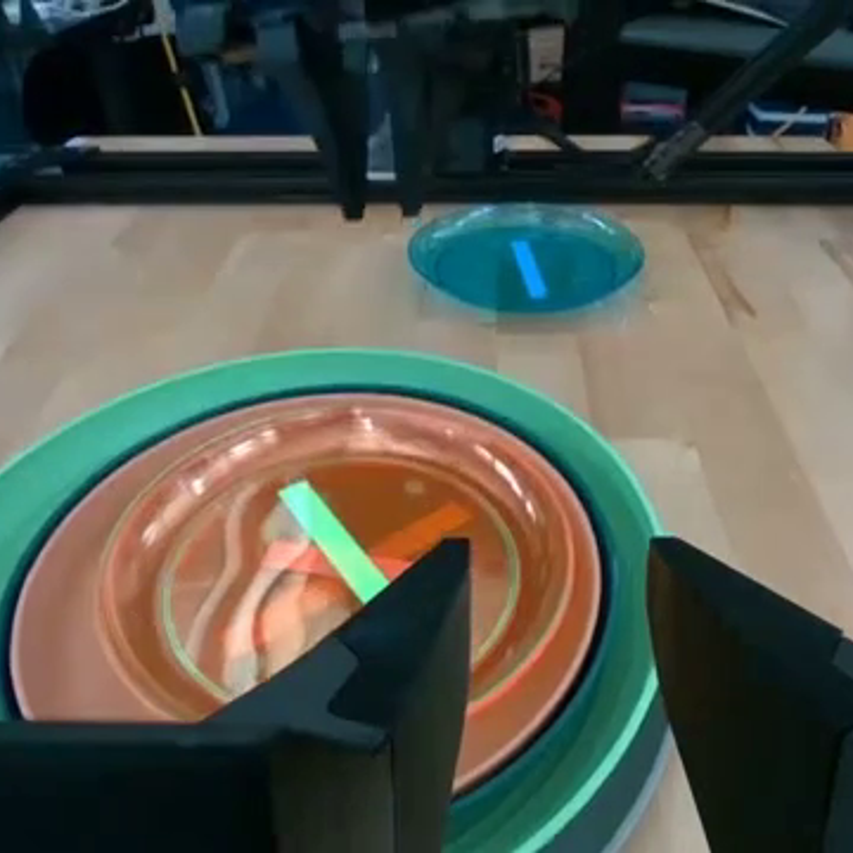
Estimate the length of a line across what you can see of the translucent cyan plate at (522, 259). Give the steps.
Actual span: about 15.2 cm
Opposite edges: (411, 259), (643, 259)
Apparent span = 643 - 411 = 232 px
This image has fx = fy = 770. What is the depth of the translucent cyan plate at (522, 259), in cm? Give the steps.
Distance = focal length * actual span / apparent span = 770 * 15.2 / 232 = 50.4 cm
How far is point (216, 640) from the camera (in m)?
0.248
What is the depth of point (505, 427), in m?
0.310
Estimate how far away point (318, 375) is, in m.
0.334
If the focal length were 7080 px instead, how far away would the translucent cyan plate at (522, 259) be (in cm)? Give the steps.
Distance = focal length * actual span / apparent span = 7080 * 15.2 / 232 = 463.9 cm
